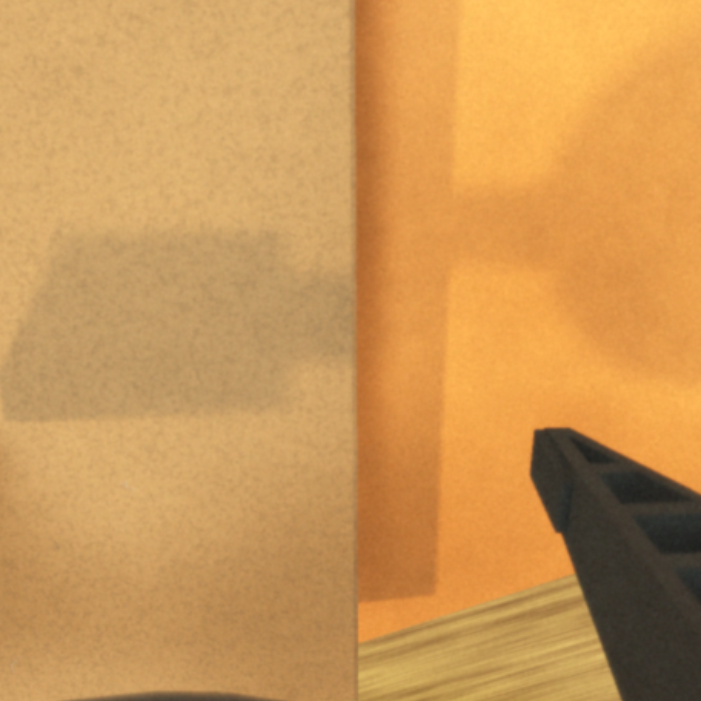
Along the gripper's pointing direction, the point at (455, 229) lies ahead of the fingertips by 4.5 centimetres.
To center the box seen at (37, 325) on the tool axis, the gripper moves 3.3 centimetres left and 1.6 centimetres up.
Getting the TCP in line with the point at (345, 80) takes 1.7 centimetres right and 5.4 centimetres up.
The point at (328, 455) lies to the gripper's right.
Aligning the claw with the point at (455, 229) in the gripper's own frame takes 4.0 centimetres right and 2.3 centimetres up.
Counting only the direction the gripper points, the point at (328, 455) is ahead of the jaw tips by 1.5 centimetres.
